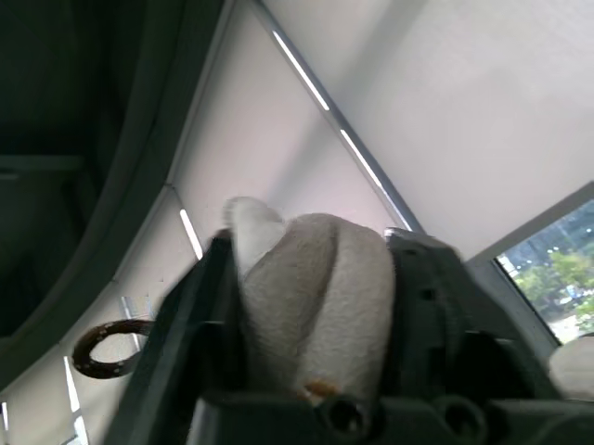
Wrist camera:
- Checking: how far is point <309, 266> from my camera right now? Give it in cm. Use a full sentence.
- The z-distance from the camera to point <309, 266> is 6.7 centimetres.
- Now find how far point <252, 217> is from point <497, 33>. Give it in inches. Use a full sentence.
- Measured in 3D, the distance from point <497, 33> to point <252, 217> is 35.9 inches.
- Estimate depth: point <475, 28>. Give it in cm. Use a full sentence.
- From where the picture was taken, point <475, 28> is about 79.5 centimetres away.
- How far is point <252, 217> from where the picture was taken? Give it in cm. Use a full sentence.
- Measured from the camera, point <252, 217> is 7.8 centimetres away.
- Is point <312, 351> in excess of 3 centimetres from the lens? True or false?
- True.
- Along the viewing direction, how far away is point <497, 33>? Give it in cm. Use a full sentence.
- The distance between the lens and point <497, 33> is 76.8 centimetres.
